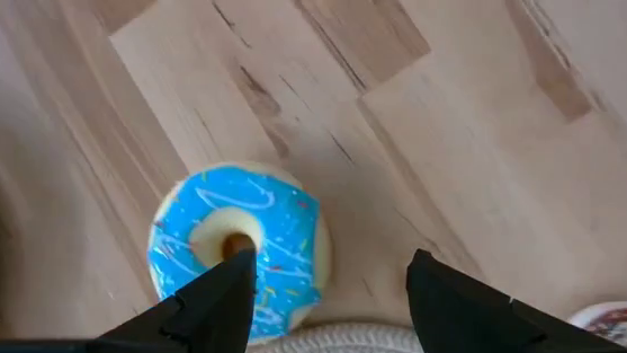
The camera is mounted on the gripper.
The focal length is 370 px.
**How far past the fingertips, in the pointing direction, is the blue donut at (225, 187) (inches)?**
1.9 in along the approach axis.

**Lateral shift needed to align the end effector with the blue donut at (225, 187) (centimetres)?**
Roughly 4.3 cm left.

